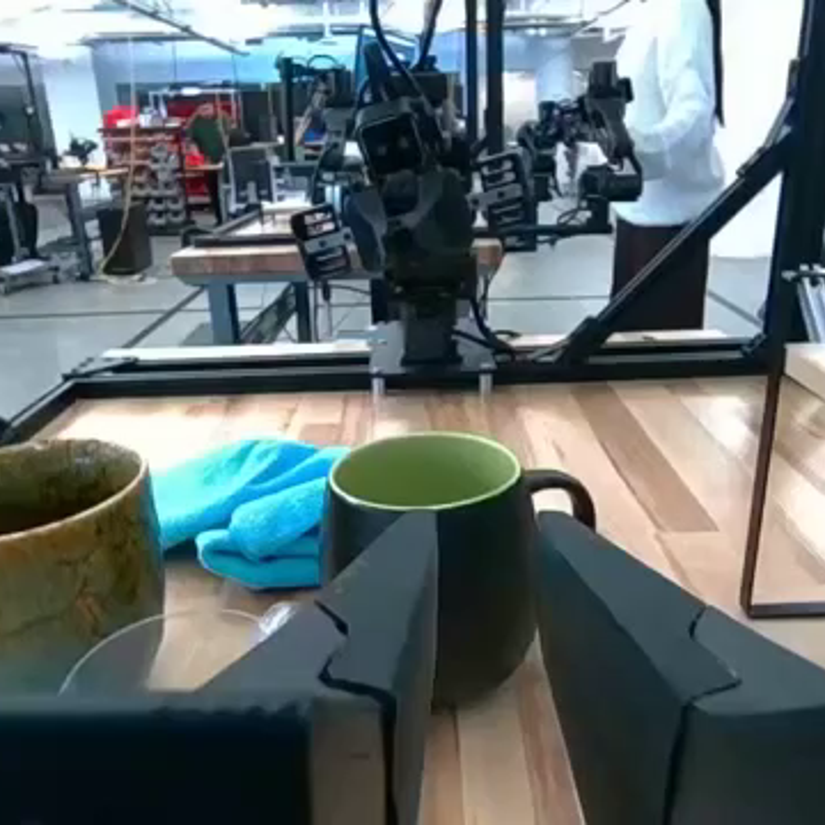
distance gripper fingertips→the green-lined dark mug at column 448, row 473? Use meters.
around 0.256 meters

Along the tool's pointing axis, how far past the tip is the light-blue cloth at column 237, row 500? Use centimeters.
around 31.5 centimeters

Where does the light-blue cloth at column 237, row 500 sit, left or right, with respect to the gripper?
left

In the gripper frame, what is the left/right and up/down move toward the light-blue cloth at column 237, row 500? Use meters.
left: 0.129 meters and down: 0.148 meters

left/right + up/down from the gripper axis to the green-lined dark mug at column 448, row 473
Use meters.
left: 0.002 meters and down: 0.095 meters

